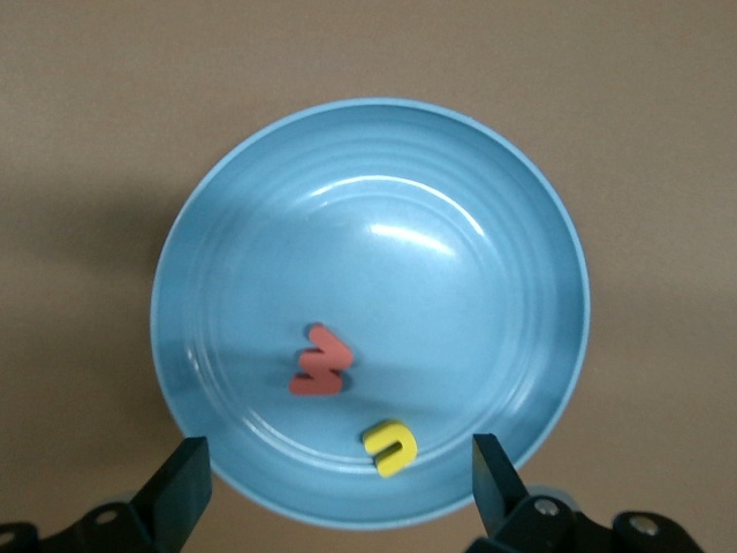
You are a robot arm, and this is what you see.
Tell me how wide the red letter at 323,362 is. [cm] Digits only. 2.2
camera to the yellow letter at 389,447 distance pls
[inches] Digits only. 8.8
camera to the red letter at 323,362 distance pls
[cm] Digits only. 21.0
